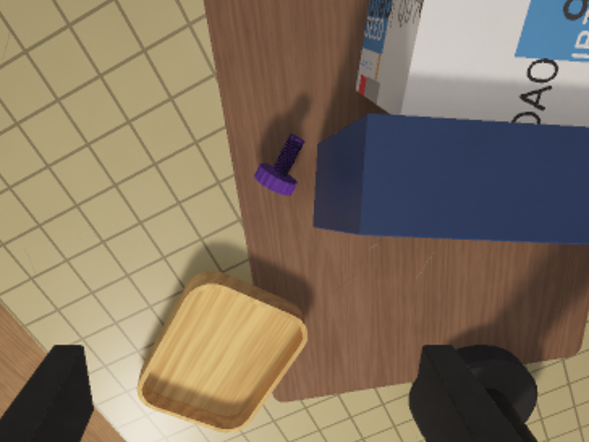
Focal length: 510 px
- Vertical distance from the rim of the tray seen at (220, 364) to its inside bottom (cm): 1.4
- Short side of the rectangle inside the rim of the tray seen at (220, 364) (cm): 8.0
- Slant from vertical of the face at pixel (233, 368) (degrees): 90
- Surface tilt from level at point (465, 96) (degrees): 0
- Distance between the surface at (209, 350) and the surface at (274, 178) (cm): 13.7
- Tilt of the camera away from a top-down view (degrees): 25
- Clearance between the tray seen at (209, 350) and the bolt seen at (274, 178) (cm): 6.9
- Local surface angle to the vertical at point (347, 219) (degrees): 0
